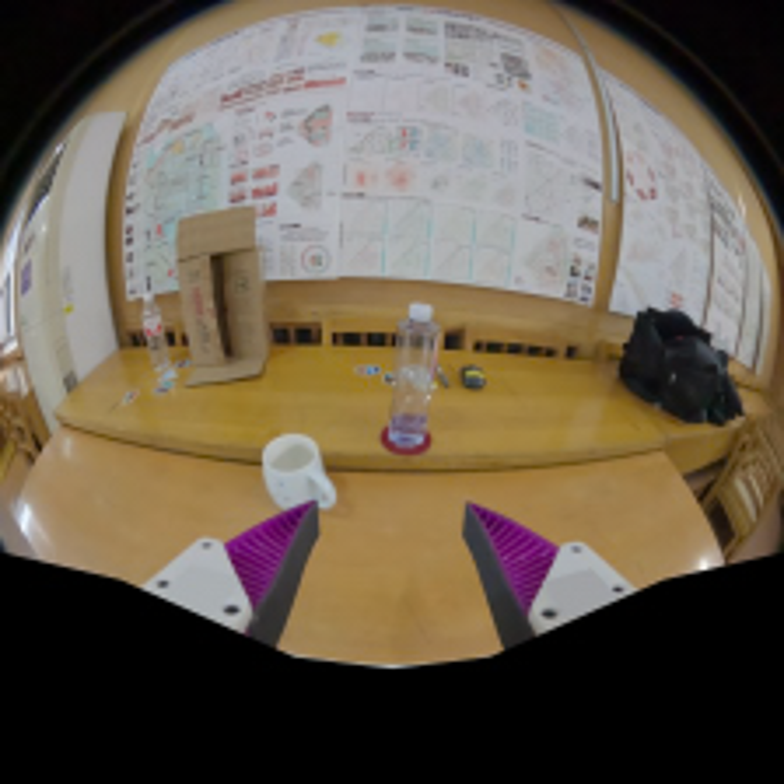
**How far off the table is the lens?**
The camera is at 40 cm.

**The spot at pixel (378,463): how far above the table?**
Its height is 2 cm.

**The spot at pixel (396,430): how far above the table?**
Its height is 8 cm.

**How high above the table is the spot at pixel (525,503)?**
It's 0 cm up.

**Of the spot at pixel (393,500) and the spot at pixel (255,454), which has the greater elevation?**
It's the spot at pixel (255,454).

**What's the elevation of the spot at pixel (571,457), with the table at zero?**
It's 2 cm up.

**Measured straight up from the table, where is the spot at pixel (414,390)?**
Its height is 16 cm.

